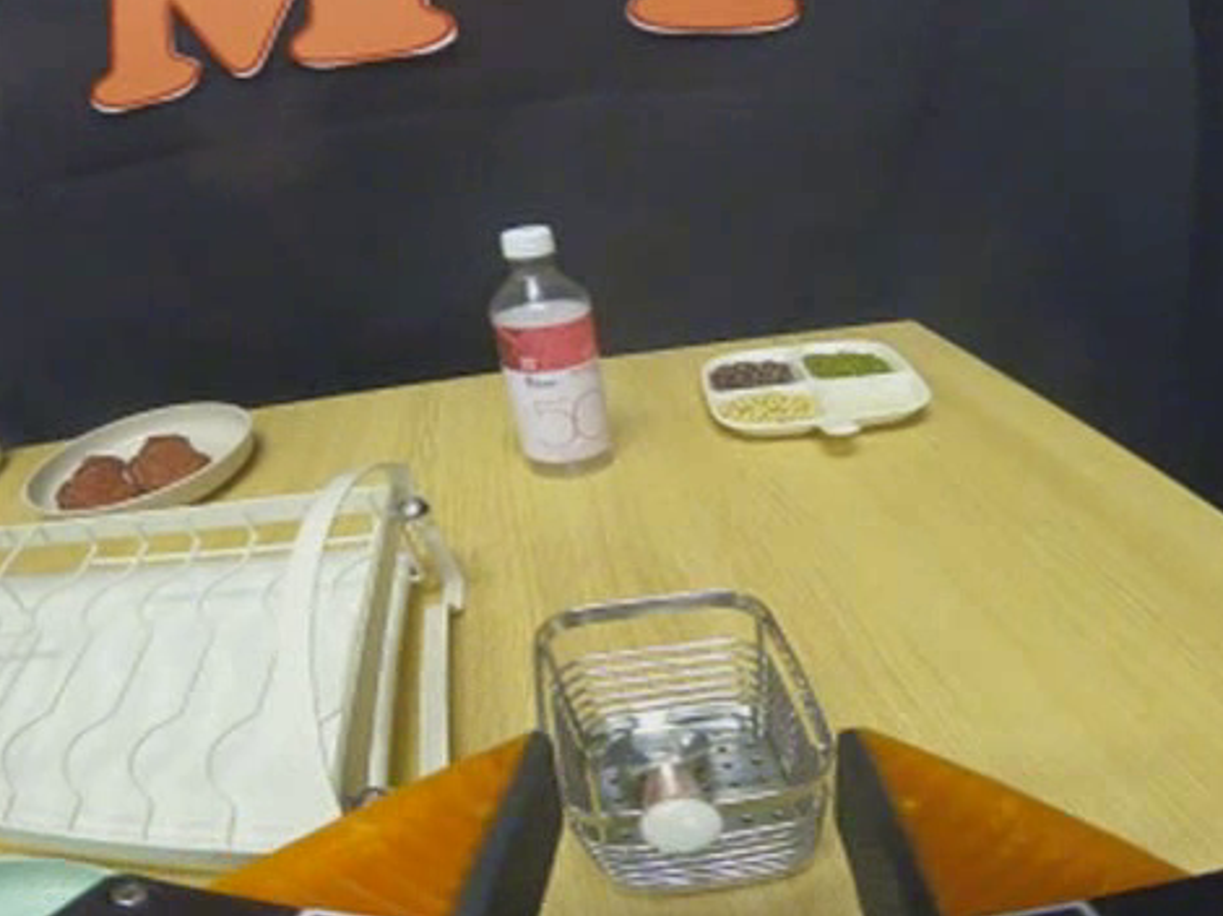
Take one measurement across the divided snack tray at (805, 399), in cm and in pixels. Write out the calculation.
Actual span ≈ 15.9 cm
Edges: (705, 397), (925, 380)
Span in pixels = sqrt((925 - 705)^2 + (397 - 380)^2) = 221 px
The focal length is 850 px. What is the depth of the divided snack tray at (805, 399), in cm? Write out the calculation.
Depth = focal length * actual span / span in pixels = 850 * 15.9 / 221 = 61.2 cm
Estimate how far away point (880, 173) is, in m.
0.691
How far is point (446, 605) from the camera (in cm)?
39.4
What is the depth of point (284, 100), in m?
0.583
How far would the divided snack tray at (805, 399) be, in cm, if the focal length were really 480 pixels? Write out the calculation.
Depth = focal length * actual span / span in pixels = 480 * 15.9 / 221 = 34.5 cm
